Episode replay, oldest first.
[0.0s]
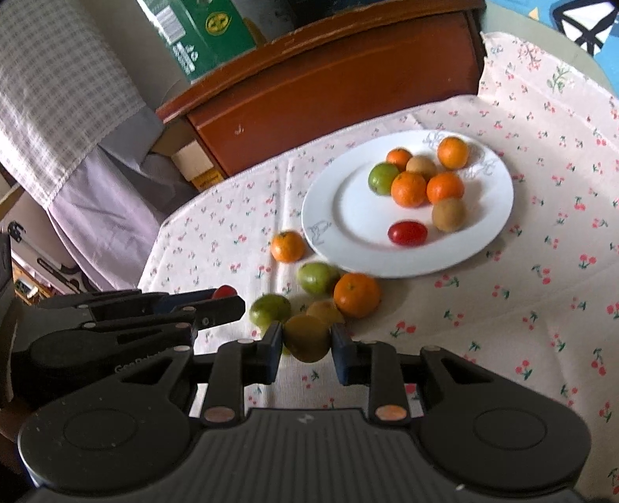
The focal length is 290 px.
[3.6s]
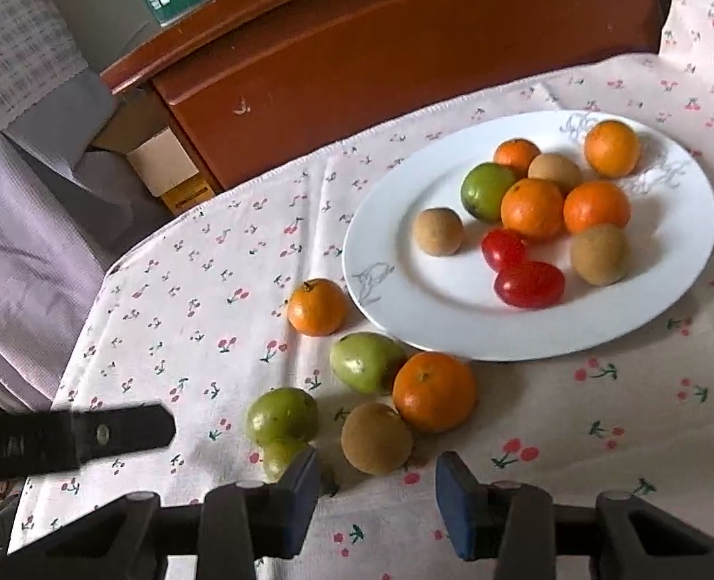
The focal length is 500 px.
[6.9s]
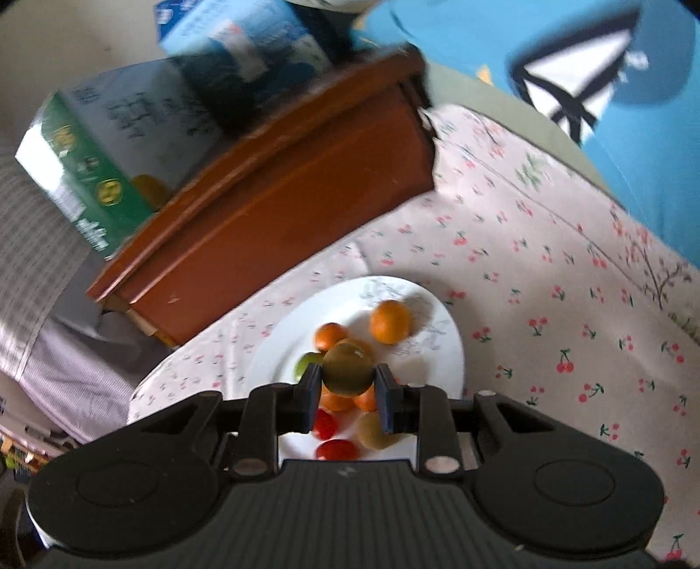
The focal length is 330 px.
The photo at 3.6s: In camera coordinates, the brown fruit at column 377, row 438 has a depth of 18 cm.
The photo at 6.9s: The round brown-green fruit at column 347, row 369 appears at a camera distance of 14 cm.
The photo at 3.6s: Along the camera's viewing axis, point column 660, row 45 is 34 cm out.
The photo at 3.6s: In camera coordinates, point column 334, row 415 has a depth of 22 cm.
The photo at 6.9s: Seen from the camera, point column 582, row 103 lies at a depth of 10 cm.
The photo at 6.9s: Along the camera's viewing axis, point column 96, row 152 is 24 cm out.
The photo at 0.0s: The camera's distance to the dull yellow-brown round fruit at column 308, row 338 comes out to 13 cm.
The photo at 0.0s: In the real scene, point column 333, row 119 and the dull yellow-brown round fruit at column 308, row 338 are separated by 35 cm, point to point.
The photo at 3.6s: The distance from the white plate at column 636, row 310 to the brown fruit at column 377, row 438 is 12 cm.
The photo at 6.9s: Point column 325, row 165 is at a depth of 32 cm.
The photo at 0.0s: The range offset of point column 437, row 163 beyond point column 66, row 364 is 19 cm.
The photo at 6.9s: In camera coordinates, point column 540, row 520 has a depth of 4 cm.
